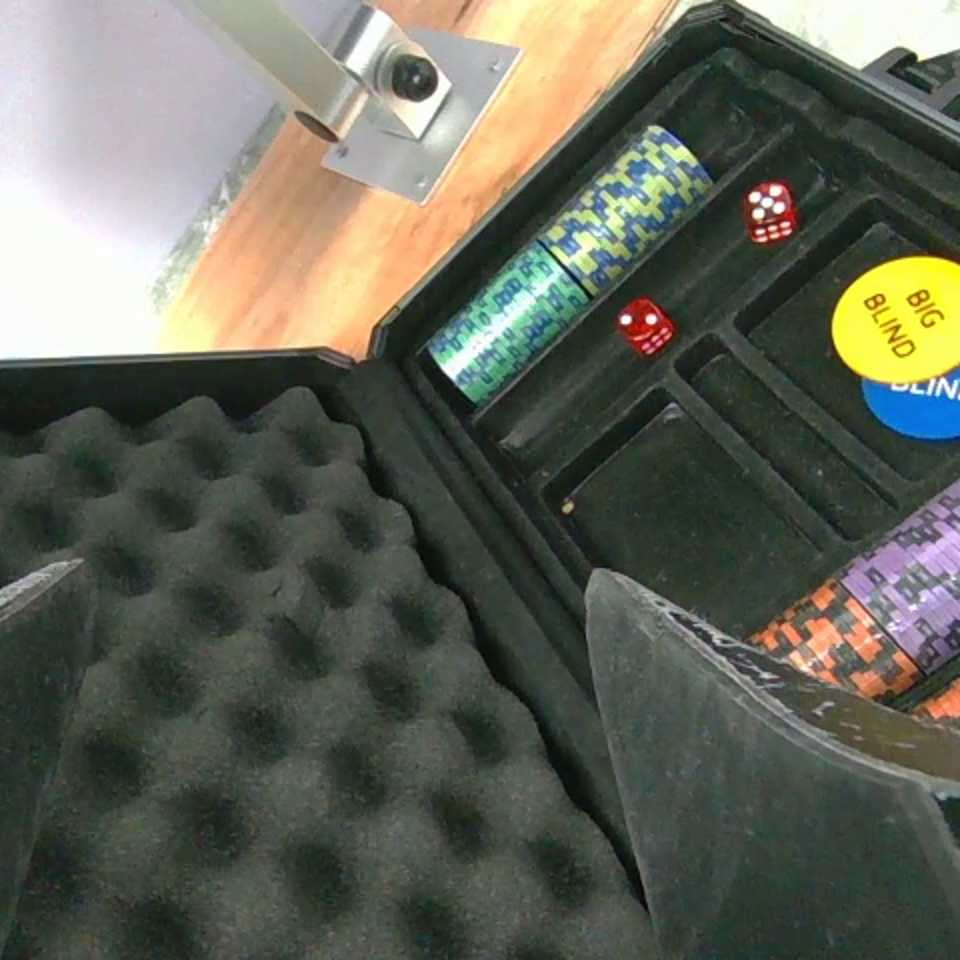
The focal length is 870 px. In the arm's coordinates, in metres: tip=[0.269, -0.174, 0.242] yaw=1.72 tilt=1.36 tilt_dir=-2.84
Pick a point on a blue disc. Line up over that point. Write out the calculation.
Blue disc: pixel (945, 387)
Where the gripper would land: (701, 743)
Offset right in the picture ≈ 0.103 m
Offset up in the picture ≈ 0.111 m
Picture right, in the arm's axes = (cos(yaw), sin(yaw)) = (cos(1.72), sin(1.72)) = (-0.149, 0.989)
Picture up, in the arm's axes = (-sin(yaw), cos(yaw)) = (-0.989, -0.149)
Move = offset right × picture right + offset up × picture up = 0.103 × (-0.149, 0.989) + 0.111 × (-0.989, -0.149) = (-0.125, 0.085) m
Goal = tip + move = (0.269, -0.174) + (-0.125, 0.085) = (0.144, -0.089) m
Length of the move = √((-0.125)² + 0.085²) = 0.151 m
Lined up to begin with (within 0.02 m)? 0.151 ≥ 0.02, so no
